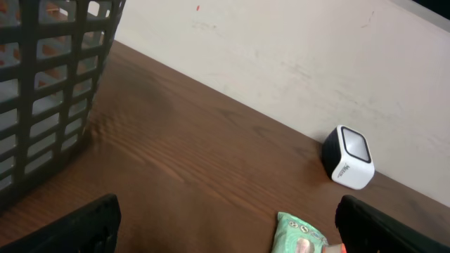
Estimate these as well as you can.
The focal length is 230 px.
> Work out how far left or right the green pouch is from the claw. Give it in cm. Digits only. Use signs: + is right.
9
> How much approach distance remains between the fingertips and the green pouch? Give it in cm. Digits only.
12
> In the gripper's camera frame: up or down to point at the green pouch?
down
